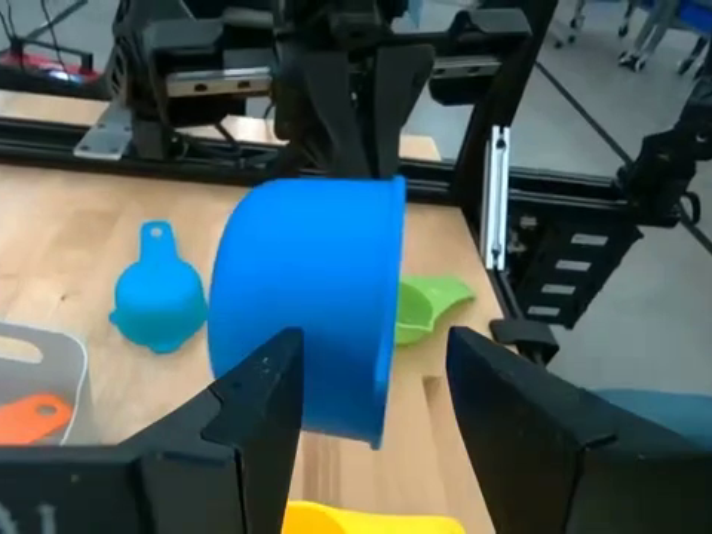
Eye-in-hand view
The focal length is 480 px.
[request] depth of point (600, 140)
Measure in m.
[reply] 2.896 m
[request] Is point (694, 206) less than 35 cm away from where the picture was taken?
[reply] No
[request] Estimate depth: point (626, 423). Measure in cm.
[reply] 6.5 cm
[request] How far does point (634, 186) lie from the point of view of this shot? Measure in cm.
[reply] 60.9 cm
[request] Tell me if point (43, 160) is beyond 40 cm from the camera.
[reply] Yes
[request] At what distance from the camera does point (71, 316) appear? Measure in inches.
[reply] 14.4 in
